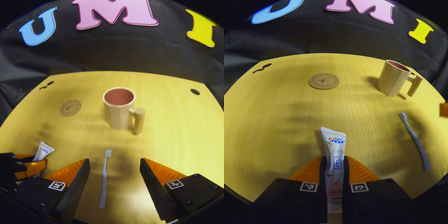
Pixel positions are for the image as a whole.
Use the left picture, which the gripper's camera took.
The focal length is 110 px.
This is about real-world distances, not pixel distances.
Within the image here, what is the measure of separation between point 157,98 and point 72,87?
0.41 m

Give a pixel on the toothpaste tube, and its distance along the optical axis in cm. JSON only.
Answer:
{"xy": [44, 150], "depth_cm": 23.6}

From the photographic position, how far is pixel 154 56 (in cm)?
42.0

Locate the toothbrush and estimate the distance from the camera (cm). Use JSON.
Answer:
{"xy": [104, 177], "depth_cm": 18.8}

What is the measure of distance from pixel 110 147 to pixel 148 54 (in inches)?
19.65

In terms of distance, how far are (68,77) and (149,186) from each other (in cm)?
72.3

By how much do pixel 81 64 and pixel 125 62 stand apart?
0.27 metres

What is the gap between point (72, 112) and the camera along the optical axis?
0.36 m

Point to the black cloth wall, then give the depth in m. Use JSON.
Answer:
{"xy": [112, 57], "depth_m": 0.485}

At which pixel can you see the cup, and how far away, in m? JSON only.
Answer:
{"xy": [119, 108], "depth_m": 0.221}

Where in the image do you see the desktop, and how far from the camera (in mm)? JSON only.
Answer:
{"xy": [183, 131], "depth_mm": 244}

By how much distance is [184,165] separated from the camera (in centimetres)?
17.2

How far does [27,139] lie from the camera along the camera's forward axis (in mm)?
288

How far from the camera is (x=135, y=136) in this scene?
0.26m

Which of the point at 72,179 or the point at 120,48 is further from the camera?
the point at 120,48

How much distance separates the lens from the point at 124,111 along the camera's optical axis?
0.23 m

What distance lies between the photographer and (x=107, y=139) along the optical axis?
262 mm

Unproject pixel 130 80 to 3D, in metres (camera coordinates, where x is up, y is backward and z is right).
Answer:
(0.180, -0.485, 0.093)

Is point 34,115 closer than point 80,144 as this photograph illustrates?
No

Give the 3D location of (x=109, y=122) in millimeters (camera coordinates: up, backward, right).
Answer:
(-34, -284, -8)

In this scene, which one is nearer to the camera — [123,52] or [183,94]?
[183,94]

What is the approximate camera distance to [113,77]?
0.52 meters
